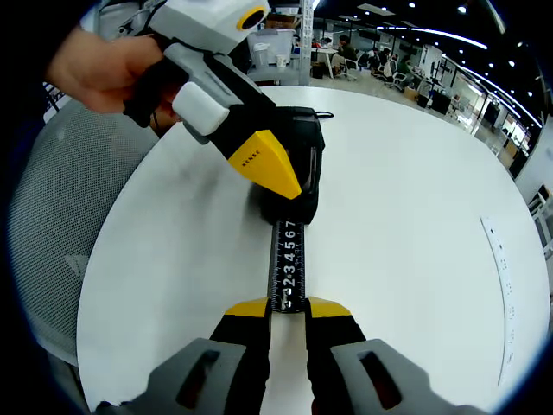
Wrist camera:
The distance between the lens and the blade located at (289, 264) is 130 millimeters.
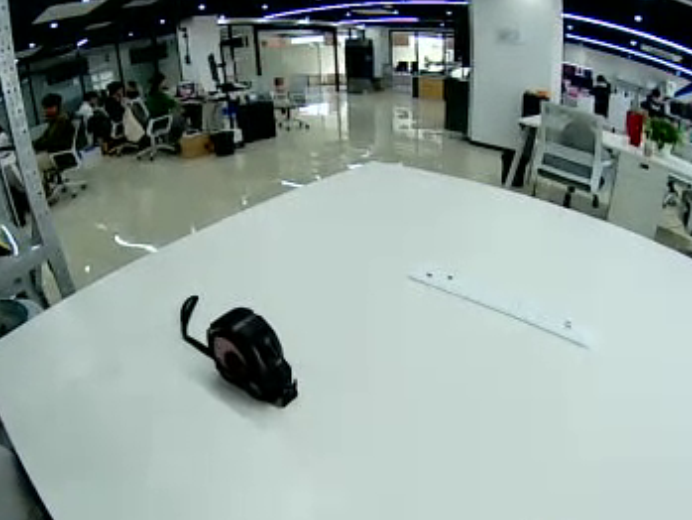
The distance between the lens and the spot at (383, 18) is 6141 millimeters.
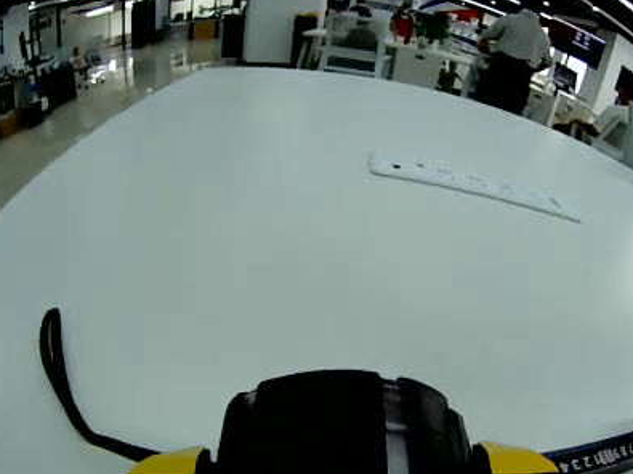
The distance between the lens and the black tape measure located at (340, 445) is 69 millimeters.
